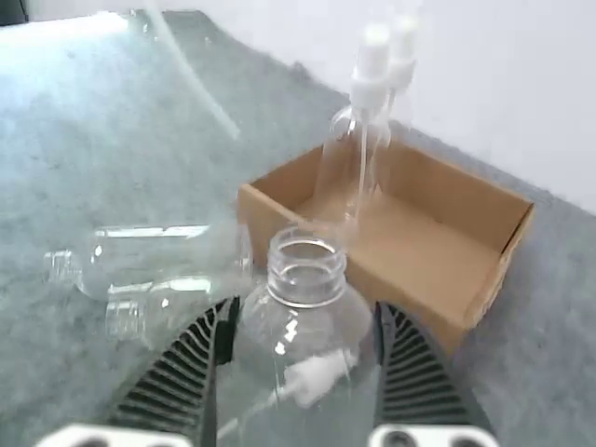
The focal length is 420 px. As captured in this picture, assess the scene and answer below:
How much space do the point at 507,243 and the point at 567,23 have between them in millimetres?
210

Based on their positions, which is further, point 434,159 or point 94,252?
point 434,159

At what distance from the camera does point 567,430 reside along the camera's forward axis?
234 mm

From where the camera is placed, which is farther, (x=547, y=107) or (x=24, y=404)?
(x=547, y=107)

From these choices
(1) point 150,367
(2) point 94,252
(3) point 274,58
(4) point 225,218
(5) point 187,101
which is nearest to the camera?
(1) point 150,367

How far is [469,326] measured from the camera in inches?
8.15

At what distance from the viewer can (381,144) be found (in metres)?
0.273

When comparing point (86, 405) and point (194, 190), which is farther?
point (194, 190)

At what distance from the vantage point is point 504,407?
23.9cm

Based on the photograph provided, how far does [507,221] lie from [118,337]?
28.1 cm

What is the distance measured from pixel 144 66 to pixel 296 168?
312 mm

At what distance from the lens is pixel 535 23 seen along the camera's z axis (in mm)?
387

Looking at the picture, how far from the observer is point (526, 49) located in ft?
1.316

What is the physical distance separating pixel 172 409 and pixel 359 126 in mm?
215

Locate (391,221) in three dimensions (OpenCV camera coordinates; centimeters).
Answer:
(7.1, -0.3, 35.3)

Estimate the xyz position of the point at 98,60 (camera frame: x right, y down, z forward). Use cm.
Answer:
(-25.1, -19.7, 50.7)

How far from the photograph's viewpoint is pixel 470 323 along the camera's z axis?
0.686 ft

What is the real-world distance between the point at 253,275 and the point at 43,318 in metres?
0.123

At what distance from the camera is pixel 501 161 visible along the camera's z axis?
0.460 metres

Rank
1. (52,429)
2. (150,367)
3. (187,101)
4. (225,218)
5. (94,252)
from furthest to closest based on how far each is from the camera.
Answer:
(187,101) → (225,218) → (94,252) → (52,429) → (150,367)

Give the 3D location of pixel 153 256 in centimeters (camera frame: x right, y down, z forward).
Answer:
(-10.3, 2.2, 28.2)

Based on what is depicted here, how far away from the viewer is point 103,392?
0.209 metres

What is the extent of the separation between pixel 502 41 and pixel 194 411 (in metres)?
0.446
